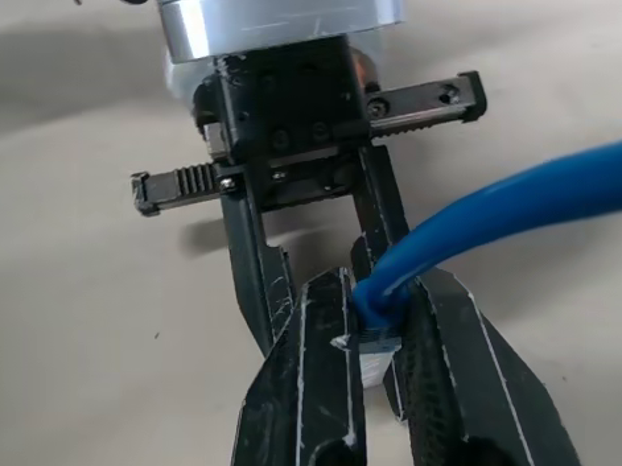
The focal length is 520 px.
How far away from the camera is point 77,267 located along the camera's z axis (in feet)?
0.58

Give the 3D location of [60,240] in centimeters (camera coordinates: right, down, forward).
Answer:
(-8.7, 0.3, 18.2)

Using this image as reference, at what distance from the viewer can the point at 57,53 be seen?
0.24 meters

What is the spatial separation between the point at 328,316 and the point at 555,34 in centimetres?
20.0

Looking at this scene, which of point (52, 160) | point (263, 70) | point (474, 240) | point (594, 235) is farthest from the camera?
point (52, 160)

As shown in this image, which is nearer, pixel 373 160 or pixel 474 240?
pixel 474 240

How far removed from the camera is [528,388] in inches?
2.54

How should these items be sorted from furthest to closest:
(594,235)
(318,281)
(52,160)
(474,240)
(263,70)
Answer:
(52,160), (594,235), (263,70), (318,281), (474,240)

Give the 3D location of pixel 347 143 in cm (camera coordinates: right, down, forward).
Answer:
(1.0, -2.3, 13.4)

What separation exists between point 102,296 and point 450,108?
0.12 meters

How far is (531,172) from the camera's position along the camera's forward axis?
0.185ft

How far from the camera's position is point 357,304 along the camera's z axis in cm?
8.2

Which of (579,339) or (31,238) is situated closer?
(579,339)

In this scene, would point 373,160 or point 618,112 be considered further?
point 618,112

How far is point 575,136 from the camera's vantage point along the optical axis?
0.19 m

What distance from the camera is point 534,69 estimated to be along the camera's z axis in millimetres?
207

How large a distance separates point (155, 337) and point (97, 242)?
0.144ft

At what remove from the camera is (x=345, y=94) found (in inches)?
5.14

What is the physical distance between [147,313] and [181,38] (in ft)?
0.32

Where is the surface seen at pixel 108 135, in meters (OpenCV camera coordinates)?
(-0.081, -0.039, 0.210)

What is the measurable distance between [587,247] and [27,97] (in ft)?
0.76

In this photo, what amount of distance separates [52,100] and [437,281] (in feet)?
0.68

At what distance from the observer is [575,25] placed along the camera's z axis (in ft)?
0.72
